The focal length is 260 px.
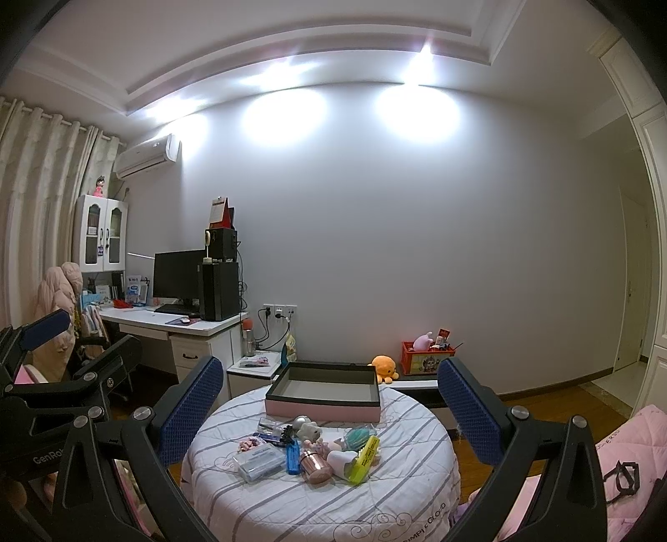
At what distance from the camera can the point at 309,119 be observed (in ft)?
5.40

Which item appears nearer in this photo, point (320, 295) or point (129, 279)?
point (320, 295)

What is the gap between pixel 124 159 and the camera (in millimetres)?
1714

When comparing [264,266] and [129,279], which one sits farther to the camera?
[129,279]

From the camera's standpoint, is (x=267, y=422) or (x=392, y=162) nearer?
(x=267, y=422)

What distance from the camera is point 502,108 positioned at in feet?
4.64

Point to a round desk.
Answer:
(387, 504)

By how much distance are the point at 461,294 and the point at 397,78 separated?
1.73 m

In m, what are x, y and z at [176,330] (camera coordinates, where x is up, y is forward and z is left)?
(-0.261, 1.282, 0.878)

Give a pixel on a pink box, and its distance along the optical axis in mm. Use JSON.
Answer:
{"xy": [322, 406], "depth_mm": 549}

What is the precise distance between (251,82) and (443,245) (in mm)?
1944

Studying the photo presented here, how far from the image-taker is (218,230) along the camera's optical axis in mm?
1487

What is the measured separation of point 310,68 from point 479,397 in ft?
7.01

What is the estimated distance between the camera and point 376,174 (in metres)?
1.62

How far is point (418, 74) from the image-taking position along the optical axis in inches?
54.45

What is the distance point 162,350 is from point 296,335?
1.37m

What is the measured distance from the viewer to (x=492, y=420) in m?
0.07

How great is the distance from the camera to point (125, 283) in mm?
1934

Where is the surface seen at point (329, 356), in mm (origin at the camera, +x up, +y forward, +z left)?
(-489, 1734, -11)
